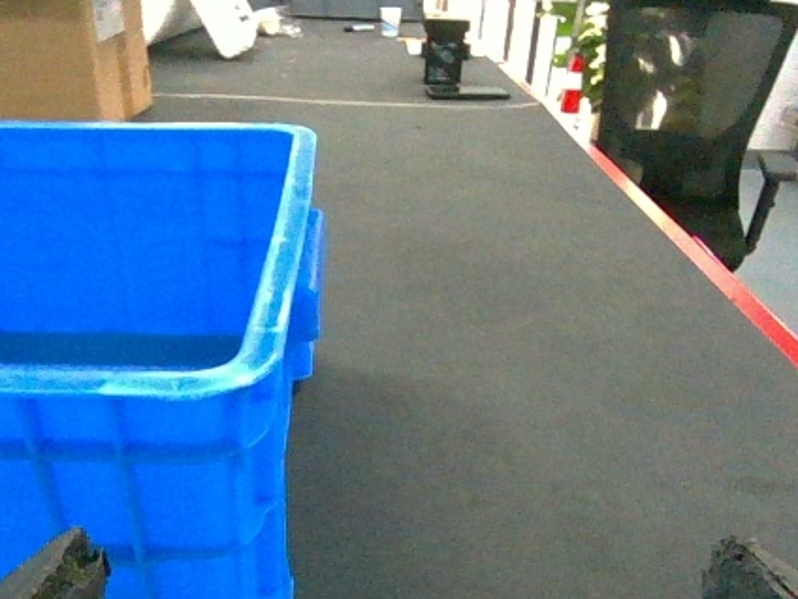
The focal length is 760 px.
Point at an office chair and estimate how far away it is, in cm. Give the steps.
Location: (695, 87)
Edges: (605, 82), (763, 106)
Size in pixels = sqrt((763 - 605)^2 + (106 - 82)^2) = 160 px
Physical size: about 43.1 cm
Distance from the camera = focal length * physical size / size in pixels = 760 * 43.1 / 160 = 204.7 cm
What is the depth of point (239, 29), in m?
1.857
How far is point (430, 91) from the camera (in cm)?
155.1
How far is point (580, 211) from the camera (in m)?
0.926
